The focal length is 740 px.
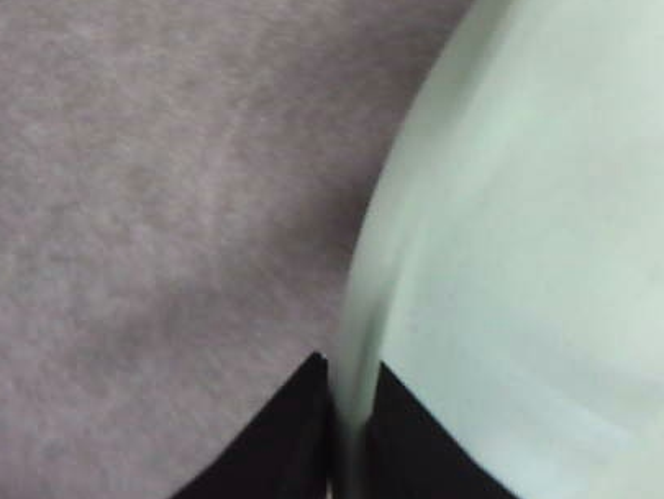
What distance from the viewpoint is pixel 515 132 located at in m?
0.14

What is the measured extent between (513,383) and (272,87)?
10.3 centimetres

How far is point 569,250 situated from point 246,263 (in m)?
0.09

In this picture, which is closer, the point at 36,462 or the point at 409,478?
the point at 409,478

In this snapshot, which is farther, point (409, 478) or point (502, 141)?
point (502, 141)

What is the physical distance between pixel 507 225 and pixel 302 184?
8.2 cm

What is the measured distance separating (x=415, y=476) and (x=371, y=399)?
22 mm

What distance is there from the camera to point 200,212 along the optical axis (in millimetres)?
207

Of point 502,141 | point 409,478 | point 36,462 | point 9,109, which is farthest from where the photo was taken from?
point 36,462

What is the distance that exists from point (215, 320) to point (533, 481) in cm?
9.7

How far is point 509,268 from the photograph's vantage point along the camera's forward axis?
149mm

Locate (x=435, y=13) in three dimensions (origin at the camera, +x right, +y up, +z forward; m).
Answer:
(0.030, 0.069, 0.214)

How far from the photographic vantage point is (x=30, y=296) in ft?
0.66

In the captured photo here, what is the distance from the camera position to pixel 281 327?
222 millimetres

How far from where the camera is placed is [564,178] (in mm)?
150

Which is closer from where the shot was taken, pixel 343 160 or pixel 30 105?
pixel 30 105

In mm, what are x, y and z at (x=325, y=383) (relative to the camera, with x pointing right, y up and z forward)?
(-1, -20, 114)

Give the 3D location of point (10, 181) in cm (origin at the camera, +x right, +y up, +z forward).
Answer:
(-8.3, 1.8, 19.3)

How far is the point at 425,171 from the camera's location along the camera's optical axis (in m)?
0.10

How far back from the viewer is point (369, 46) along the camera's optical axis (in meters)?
0.21

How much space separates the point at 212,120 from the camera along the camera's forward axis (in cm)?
20.2

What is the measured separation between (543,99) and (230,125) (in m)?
0.10

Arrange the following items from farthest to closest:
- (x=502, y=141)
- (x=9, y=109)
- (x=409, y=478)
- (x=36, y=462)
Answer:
(x=36, y=462) → (x=9, y=109) → (x=502, y=141) → (x=409, y=478)
